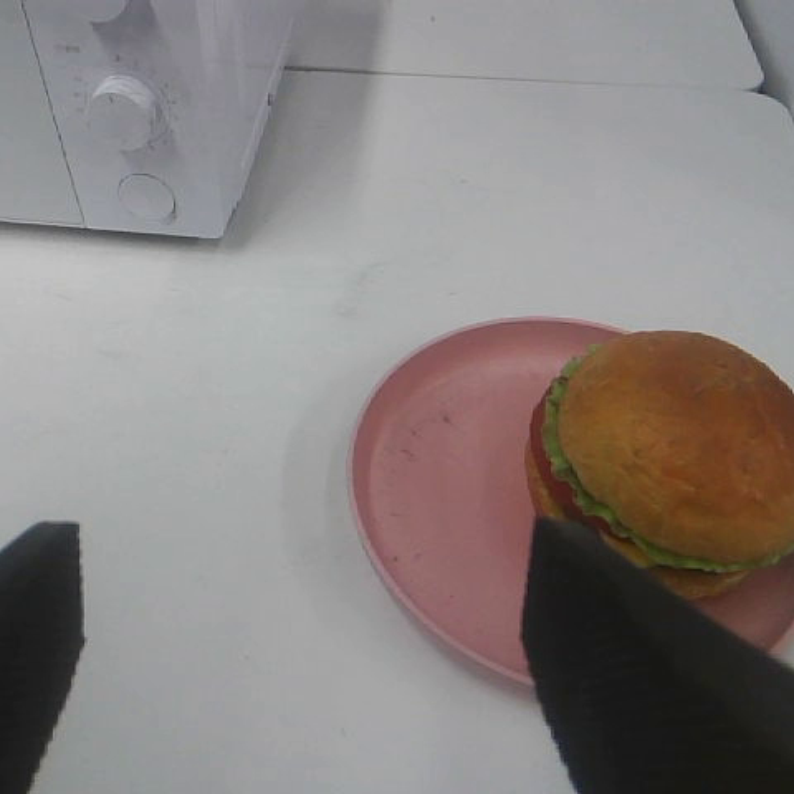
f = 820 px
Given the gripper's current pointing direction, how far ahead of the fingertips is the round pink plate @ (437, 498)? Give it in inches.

10.1 in

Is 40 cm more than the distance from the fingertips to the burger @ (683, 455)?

yes

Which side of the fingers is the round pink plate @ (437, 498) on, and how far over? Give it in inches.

2.8 in to the right

